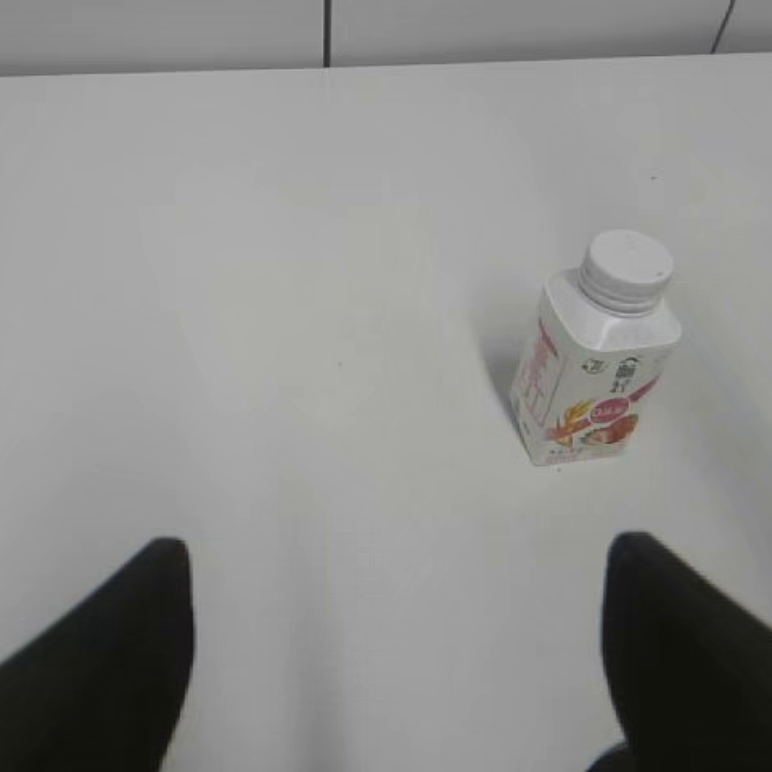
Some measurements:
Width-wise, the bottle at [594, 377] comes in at 5cm.
